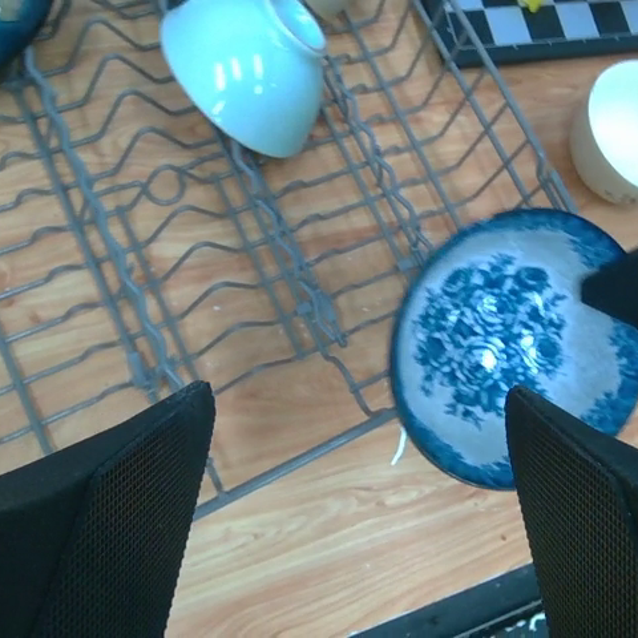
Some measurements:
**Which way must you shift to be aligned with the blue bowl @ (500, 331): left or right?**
To grasp the blue bowl @ (500, 331), the jaws have to slide right.

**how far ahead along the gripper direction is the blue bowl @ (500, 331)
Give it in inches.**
The along-axis distance from the fingertips to the blue bowl @ (500, 331) works out to 3.8 in.

